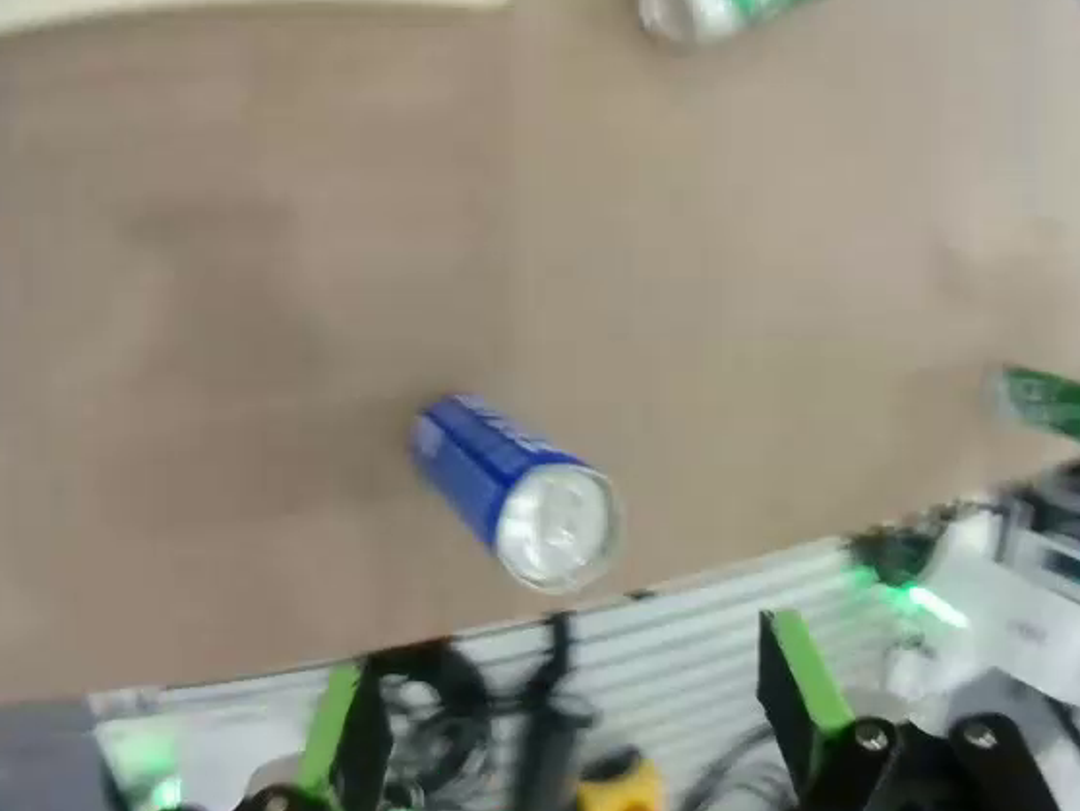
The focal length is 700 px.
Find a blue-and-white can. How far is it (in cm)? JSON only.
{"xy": [539, 506], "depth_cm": 25.4}
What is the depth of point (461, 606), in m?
0.40
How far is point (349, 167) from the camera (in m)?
0.32
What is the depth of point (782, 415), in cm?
46.6
